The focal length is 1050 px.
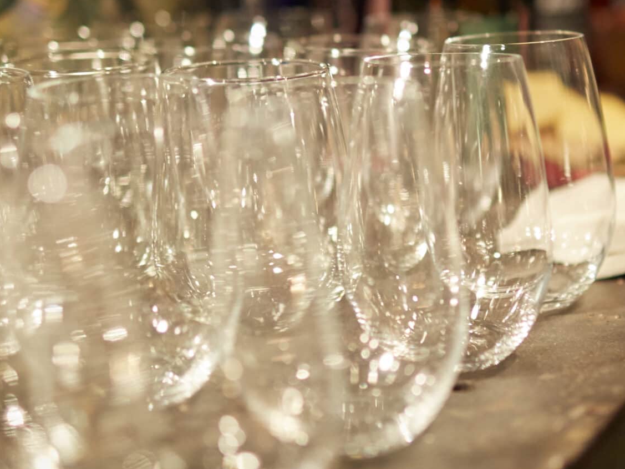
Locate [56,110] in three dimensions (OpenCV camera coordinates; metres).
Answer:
(-0.11, -0.05, 0.47)

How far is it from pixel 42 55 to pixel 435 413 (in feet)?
1.40

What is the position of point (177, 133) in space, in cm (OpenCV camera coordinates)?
(-6, -4, 46)

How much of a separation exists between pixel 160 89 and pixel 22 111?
69mm

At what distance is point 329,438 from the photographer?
37cm

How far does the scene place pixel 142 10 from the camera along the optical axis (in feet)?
3.55

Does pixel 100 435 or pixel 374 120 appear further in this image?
pixel 374 120

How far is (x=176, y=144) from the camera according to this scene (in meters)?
0.46

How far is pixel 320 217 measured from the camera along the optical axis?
1.68ft

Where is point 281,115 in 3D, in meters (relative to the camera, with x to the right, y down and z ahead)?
(-0.01, -0.05, 0.43)

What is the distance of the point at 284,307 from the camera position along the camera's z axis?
0.45m

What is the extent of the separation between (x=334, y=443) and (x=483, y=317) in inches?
6.9

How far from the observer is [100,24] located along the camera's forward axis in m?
0.96

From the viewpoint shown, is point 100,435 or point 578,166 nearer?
point 100,435

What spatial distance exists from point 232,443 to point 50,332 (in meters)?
0.07

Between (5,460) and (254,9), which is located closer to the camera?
(5,460)

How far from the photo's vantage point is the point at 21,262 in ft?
1.38

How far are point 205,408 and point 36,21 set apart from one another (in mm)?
650

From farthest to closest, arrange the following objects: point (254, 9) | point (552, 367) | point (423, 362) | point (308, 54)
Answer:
1. point (254, 9)
2. point (308, 54)
3. point (552, 367)
4. point (423, 362)

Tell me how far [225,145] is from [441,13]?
1.83 feet

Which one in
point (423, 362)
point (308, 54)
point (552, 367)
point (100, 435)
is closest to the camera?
point (100, 435)

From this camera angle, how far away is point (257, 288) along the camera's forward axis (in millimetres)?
456

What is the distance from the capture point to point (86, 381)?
353 mm
